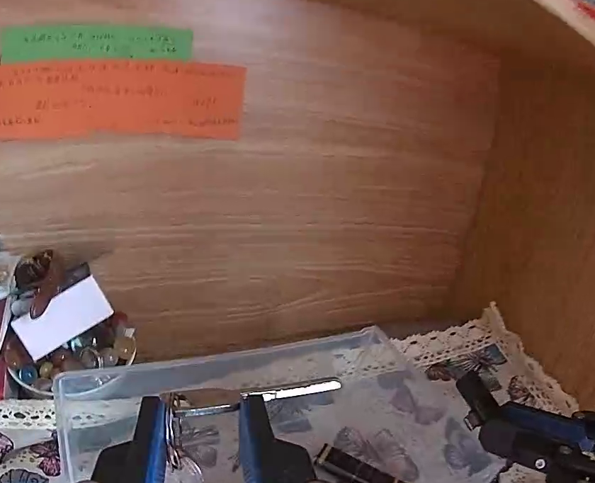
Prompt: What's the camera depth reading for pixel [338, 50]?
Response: 36.7 cm

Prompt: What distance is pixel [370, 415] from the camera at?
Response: 36.5 cm

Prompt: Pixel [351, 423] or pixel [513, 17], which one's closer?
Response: pixel [513, 17]

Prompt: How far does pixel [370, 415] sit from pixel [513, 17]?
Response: 33.3 cm

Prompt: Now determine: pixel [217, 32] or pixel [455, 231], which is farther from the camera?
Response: pixel [455, 231]

